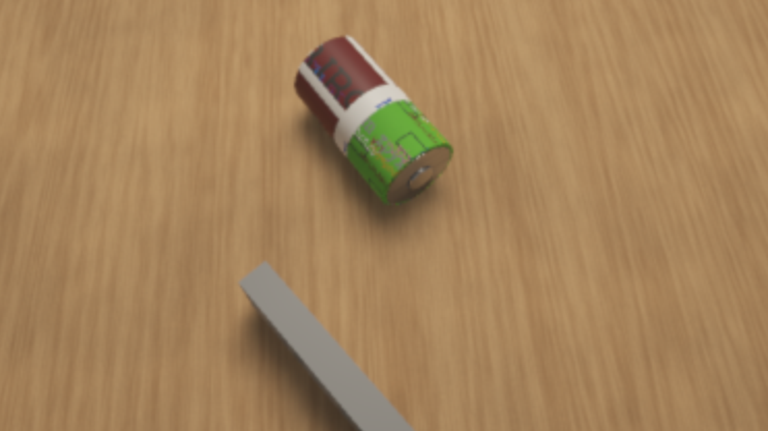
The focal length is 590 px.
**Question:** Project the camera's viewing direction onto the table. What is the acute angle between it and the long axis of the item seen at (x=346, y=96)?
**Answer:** ~37 deg

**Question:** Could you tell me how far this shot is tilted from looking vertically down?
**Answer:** ~26 deg

